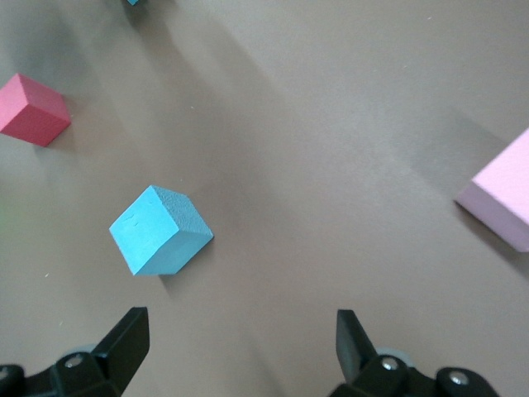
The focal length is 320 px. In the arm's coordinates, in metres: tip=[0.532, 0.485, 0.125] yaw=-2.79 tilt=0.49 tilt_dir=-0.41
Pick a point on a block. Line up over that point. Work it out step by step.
Block: at (160, 231)
Where the gripper would land: (308, 295)
Gap right in the image: about -0.119 m
Gap up in the image: about 0.057 m
Image right, in the arm's axes = (cos(yaw), sin(yaw)) = (cos(-2.79), sin(-2.79)) = (-0.939, -0.344)
Image up, in the arm's axes = (-sin(yaw), cos(yaw)) = (0.344, -0.939)
Move = gap right * image right + gap up * image up = -0.119 * (-0.939, -0.344) + 0.057 * (0.344, -0.939) = (0.131, -0.013) m
New position = tip + move = (0.532, 0.485) + (0.131, -0.013) = (0.663, 0.472) m
Length of the move = sqrt(0.131^2 + (-0.013)^2) = 0.132 m
Lined up before the move (within 0.02 m)? 0.132 >= 0.02, so no
